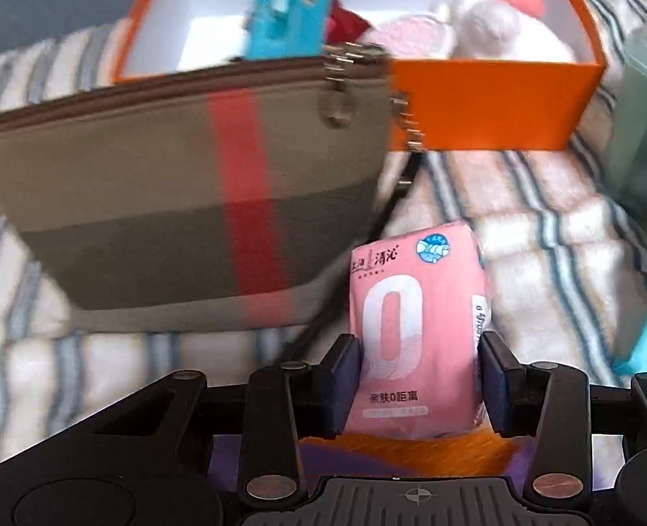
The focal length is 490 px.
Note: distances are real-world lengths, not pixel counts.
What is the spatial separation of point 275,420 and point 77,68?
0.446 m

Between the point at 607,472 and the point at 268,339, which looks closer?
the point at 607,472

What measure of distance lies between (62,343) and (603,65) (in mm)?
369

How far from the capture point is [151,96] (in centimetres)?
18.6

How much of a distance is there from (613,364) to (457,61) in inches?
7.65

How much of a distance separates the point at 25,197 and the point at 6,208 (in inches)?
0.65

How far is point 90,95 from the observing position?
0.614 feet

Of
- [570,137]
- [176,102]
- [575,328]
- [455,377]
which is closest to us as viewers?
[455,377]

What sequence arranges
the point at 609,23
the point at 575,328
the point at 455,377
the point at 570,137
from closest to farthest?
the point at 455,377 < the point at 575,328 < the point at 570,137 < the point at 609,23

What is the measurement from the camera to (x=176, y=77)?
0.184 metres

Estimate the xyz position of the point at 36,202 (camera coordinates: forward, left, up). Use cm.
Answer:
(21.1, 14.5, 2.6)

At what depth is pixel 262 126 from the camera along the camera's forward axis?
191mm

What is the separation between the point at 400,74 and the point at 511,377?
0.215 m

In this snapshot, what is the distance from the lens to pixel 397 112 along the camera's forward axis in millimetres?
198

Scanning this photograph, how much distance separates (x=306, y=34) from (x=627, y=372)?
0.270 meters

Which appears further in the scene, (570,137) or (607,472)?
(570,137)

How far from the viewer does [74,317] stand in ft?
0.846

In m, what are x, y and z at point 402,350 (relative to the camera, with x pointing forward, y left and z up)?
(0.142, -0.023, -0.026)

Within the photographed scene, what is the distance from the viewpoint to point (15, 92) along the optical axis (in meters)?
0.396

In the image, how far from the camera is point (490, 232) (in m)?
0.279

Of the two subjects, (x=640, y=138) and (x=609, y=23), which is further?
(x=609, y=23)

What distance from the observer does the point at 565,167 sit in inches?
12.44

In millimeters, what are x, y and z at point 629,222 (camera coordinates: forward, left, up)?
(281, -204, 25)
